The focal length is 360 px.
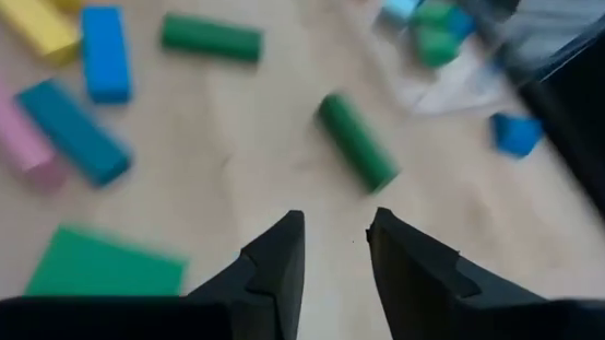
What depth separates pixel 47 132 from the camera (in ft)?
0.634

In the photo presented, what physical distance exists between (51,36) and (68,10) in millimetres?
45

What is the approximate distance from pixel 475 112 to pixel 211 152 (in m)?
0.244

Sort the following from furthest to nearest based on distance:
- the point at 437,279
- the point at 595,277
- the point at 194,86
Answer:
the point at 595,277 → the point at 194,86 → the point at 437,279

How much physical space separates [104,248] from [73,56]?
0.148 m

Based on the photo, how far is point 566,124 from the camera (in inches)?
12.81

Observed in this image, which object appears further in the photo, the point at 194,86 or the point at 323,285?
the point at 194,86

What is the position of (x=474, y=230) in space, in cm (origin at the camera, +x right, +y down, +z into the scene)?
(12.7, 4.4, 26.0)

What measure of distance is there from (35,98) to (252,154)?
0.418ft

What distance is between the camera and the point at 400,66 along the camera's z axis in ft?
1.070

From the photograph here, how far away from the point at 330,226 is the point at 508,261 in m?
0.137

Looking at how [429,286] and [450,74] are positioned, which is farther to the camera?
[450,74]

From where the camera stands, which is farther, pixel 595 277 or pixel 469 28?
pixel 469 28

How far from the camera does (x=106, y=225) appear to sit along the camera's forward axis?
0.190 m

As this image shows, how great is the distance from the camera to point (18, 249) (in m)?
0.174

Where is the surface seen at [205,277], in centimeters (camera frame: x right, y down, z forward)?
(-5.2, 5.8, 19.2)

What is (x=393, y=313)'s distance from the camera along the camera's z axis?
85mm

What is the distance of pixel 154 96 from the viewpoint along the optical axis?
0.777 ft

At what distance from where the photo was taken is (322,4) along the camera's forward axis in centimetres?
33.8

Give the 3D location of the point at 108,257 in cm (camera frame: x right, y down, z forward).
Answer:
(-8.6, 3.9, 15.7)

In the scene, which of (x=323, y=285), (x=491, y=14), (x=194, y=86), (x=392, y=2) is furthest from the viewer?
(x=491, y=14)

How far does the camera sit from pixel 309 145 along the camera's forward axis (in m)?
0.253

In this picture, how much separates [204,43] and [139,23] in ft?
0.179
